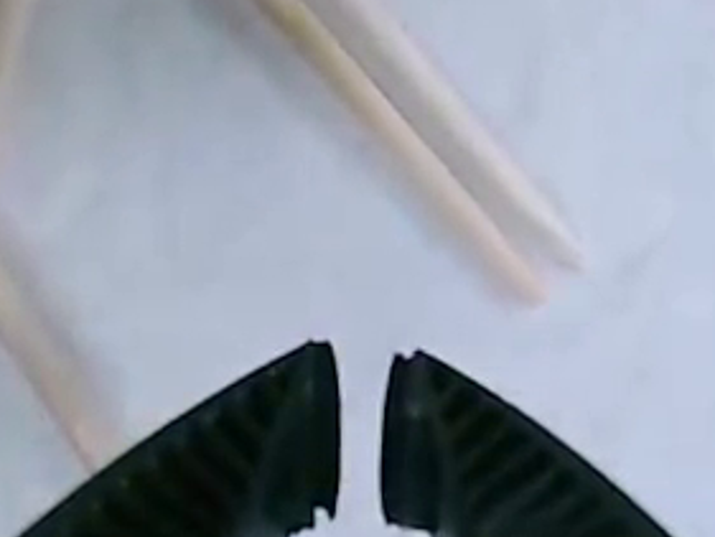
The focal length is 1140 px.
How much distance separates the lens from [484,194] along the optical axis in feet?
0.604

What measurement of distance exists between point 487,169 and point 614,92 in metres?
0.024

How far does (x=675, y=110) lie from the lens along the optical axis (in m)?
0.186

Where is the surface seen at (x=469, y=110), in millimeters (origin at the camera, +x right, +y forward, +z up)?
(18, 182, 25)

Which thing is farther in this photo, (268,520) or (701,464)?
(701,464)

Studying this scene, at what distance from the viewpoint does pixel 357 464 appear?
18.8 cm

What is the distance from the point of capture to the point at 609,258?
0.188 m

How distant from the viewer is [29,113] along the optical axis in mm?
173

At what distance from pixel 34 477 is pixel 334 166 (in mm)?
67

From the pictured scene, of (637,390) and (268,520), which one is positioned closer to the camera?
(268,520)

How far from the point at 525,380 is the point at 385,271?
3.0 cm

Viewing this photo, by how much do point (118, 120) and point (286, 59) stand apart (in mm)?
27

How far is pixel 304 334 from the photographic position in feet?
0.600

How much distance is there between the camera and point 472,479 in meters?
0.112

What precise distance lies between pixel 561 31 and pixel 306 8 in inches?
1.61

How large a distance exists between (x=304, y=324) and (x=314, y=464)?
2.22 inches

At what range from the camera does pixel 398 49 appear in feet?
0.586

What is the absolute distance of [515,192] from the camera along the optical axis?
0.184 meters

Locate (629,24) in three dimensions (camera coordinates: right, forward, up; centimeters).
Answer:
(4.4, 18.3, 4.0)

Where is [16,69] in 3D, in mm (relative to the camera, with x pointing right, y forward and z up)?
(-50, 172, 29)

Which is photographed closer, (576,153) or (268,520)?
(268,520)
